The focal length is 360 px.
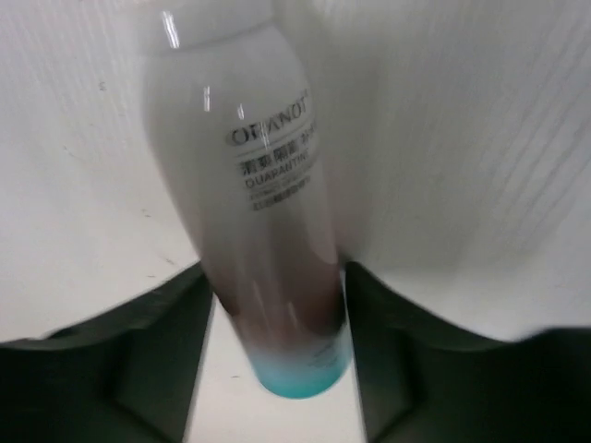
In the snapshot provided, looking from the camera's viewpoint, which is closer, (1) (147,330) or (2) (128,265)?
(1) (147,330)

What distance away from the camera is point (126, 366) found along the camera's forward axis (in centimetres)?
7.3

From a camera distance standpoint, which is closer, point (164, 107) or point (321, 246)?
point (164, 107)

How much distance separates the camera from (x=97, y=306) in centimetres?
23.1

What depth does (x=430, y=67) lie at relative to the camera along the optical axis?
3.85 inches

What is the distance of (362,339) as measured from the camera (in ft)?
0.366

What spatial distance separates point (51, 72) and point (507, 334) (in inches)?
8.25

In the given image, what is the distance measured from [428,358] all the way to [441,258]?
0.292ft

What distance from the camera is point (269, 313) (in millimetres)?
122

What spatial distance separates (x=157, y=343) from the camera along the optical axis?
0.088 meters

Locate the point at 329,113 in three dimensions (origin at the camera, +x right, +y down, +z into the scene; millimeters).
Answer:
(12, -36, 113)

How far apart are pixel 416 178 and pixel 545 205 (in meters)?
0.041

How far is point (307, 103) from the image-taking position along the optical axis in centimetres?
10.0

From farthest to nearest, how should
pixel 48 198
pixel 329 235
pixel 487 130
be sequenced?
pixel 48 198, pixel 329 235, pixel 487 130

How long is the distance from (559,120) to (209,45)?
3.78 inches

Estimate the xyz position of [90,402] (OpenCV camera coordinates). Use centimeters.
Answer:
(-3.5, 3.0, 6.2)

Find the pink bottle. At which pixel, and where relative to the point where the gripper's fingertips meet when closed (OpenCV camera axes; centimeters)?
[263, 184], offset (-0.2, -2.8, -5.2)

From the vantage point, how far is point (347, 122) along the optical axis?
11.3cm
